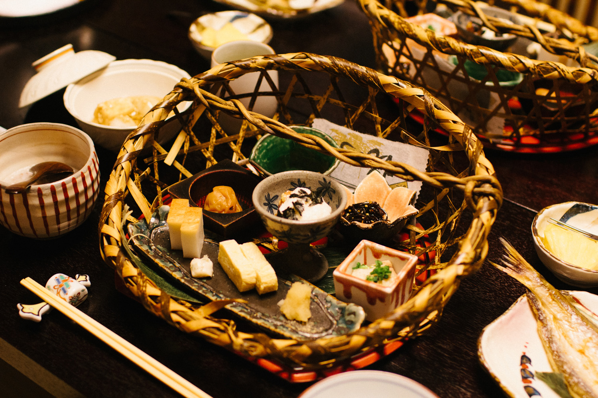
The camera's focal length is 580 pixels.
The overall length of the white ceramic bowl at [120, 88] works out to 0.127 m.
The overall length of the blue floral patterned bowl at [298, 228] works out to 0.081 m.
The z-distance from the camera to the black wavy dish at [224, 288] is 0.414 m.
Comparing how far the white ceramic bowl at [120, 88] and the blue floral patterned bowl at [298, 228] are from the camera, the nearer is the blue floral patterned bowl.
